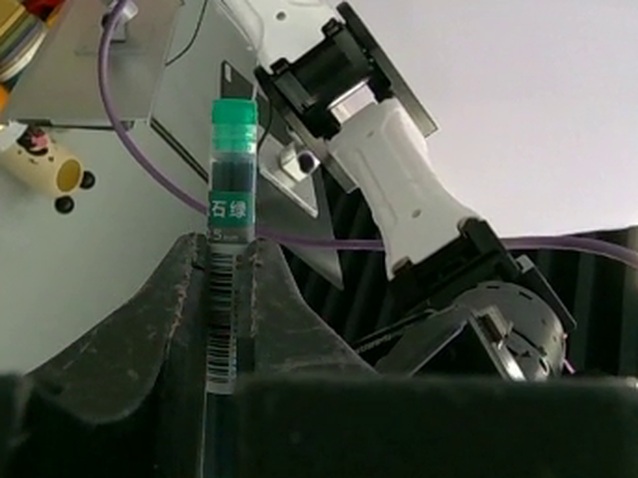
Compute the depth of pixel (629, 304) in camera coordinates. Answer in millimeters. About 2534 millimeters
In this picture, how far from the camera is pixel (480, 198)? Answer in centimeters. About 96.9 centimeters
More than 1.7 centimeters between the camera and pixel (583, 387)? Yes
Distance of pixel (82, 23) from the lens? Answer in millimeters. About 1017 millimeters
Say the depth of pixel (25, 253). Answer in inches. About 106.5 inches
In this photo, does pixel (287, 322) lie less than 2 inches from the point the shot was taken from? No
